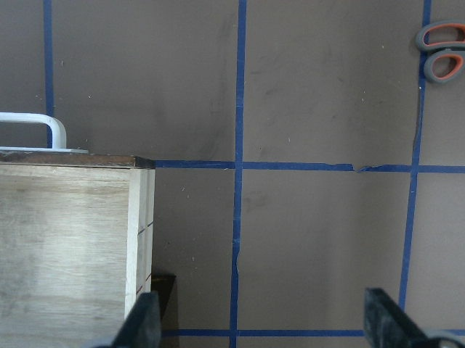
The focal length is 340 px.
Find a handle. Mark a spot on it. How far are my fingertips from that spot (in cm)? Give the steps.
Where the fingertips would meet: pixel (259, 296), depth ≈ 16.0 cm
Handle: pixel (449, 43), depth ≈ 42.9 cm
Forward = object depth - fingertip depth = 42.9 - 16.0 = 26.9 cm
Right of the fingertips ≈ 26.4 cm
Down from the fingertips ≈ -22.6 cm
Distance = sqrt(forward^2 + right^2 + down^2) = sqrt(26.9^2 + 26.4^2 + (-22.6)^2) = 43.9 cm
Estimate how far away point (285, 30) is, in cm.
42.6
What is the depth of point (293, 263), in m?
0.465
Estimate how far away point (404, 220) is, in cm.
46.2
